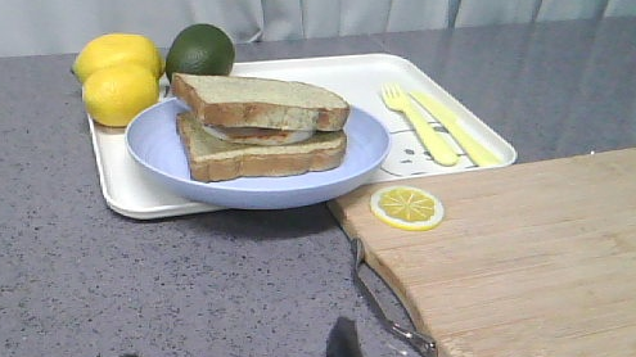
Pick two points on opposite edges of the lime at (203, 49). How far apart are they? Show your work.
True size ≈ 7.0 cm
Opposite edges: (167, 53), (235, 47)
Apparent size = √((235 − 167)² + (53 − 47)²) = 68 px
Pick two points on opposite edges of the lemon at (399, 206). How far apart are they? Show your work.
True size ≈ 5.7 cm
Opposite edges: (370, 202), (444, 213)
Apparent size = √((444 − 370)² + (213 − 202)²) = 75 px
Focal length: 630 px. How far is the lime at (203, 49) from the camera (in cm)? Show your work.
Distance = focal length × true size ÷ apparent size = 630 × 7.0 ÷ 68 = 64.9 cm
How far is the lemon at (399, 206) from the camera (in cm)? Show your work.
Distance = focal length × true size ÷ apparent size = 630 × 5.7 ÷ 75 = 47.9 cm
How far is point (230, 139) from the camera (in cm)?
52.2
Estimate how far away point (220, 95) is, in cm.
50.2
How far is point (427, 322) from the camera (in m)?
0.40
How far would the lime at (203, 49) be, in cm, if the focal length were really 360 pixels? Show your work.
Distance = focal length × true size ÷ apparent size = 360 × 7.0 ÷ 68 = 37.1 cm
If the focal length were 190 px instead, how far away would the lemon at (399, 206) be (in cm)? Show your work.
Distance = focal length × true size ÷ apparent size = 190 × 5.7 ÷ 75 = 14.4 cm
